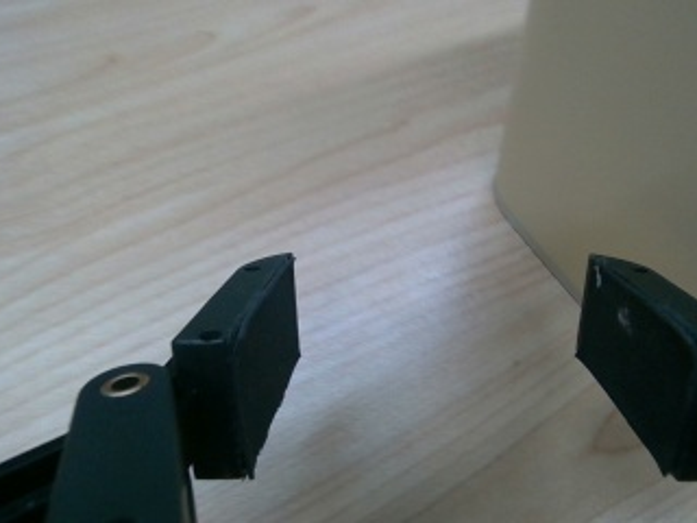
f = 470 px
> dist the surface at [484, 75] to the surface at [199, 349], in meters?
0.177 m
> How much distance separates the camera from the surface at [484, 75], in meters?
0.198 m
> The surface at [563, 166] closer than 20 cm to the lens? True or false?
true
